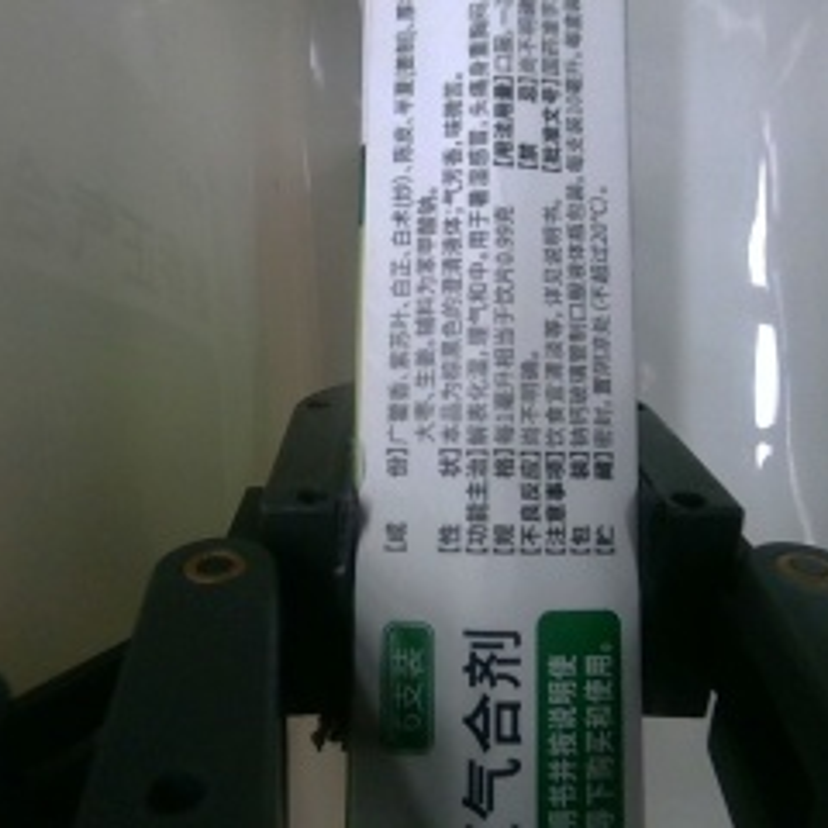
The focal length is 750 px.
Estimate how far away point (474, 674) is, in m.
0.076
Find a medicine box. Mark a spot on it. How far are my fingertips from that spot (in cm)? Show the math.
Where the fingertips would meet: at (451, 457), depth ≈ 11.2 cm
Medicine box: at (495, 346), depth ≈ 8.1 cm
Forward = object depth - fingertip depth = 8.1 - 11.2 = -3.1 cm
Right of the fingertips ≈ 0.2 cm
Down from the fingertips ≈ -1.4 cm
Straight-line distance = √(forward² + right² + down²) = √((-3.1)² + 0.2² + (-1.4)²) = 3.4 cm
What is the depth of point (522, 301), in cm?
8.2
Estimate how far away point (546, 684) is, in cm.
7.5
